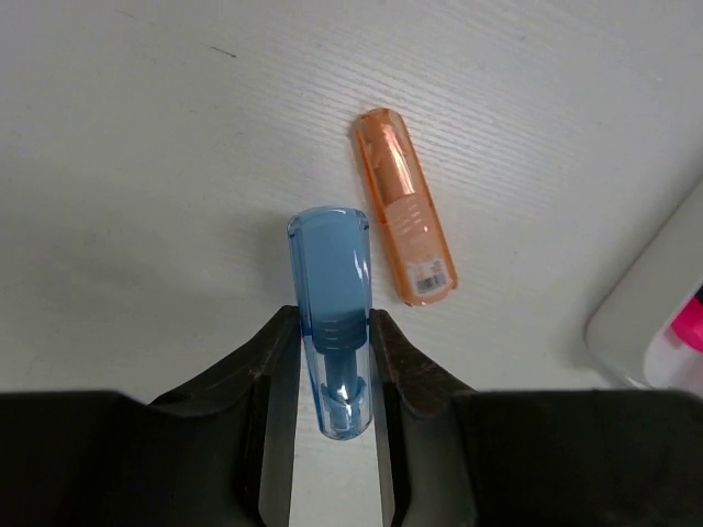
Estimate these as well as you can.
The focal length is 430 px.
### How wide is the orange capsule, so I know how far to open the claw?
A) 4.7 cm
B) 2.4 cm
B

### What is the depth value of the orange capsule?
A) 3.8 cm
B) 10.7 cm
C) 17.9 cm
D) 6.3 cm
C

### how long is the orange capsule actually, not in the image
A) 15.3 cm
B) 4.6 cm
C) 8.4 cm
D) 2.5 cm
C

